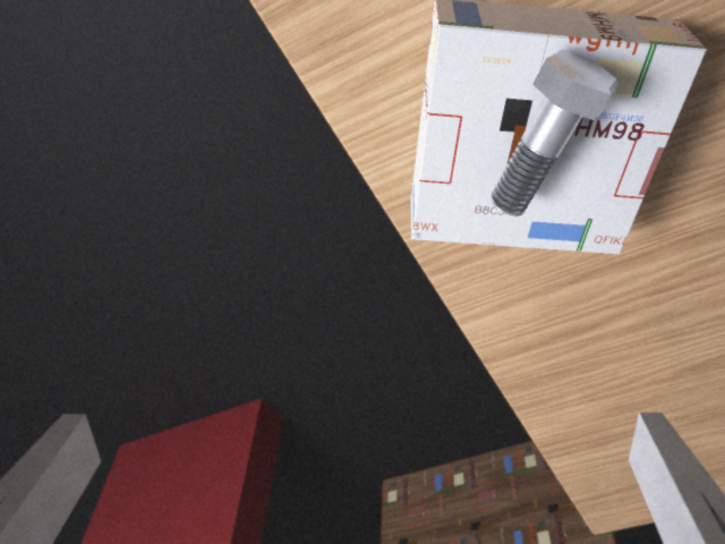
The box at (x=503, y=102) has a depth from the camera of 0.286 metres.
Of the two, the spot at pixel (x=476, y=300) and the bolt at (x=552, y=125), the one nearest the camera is the bolt at (x=552, y=125).
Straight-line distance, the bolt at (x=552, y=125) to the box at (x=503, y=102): 0.031 metres.
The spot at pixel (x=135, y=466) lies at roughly 1.691 metres from the camera.
